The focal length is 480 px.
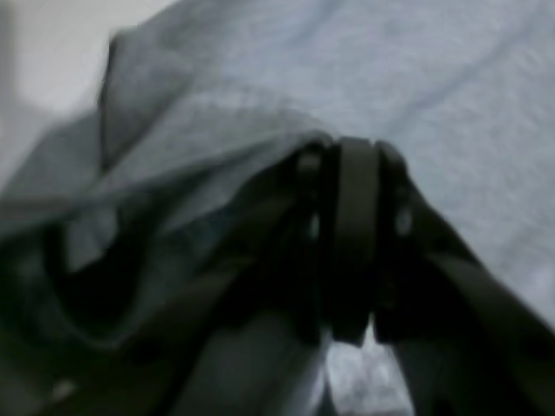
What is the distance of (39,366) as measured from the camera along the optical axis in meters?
0.154

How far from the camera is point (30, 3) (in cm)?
16.1

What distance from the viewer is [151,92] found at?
0.161m

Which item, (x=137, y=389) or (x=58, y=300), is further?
(x=58, y=300)

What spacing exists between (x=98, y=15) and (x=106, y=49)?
11 mm

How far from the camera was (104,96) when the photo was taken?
0.536 ft

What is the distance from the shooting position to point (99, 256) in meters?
0.152

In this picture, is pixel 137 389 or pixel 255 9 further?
pixel 255 9

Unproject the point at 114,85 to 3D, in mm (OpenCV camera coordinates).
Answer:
(-52, -40, 163)

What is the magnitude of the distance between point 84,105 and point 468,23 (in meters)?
0.185

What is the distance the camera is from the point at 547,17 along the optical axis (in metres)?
0.263

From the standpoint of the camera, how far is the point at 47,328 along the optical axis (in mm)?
154

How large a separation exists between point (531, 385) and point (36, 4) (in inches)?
6.85

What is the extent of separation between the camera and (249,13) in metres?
0.181

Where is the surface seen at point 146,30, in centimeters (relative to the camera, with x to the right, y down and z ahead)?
(-4.4, -6.1, 17.0)

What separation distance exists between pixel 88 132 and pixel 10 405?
3.40 inches

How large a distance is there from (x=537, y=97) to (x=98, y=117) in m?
0.239

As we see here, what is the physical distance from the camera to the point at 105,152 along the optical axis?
0.159 m

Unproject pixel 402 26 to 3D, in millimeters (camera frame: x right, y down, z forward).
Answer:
(59, -86, 217)

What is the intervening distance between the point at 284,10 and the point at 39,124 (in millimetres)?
96
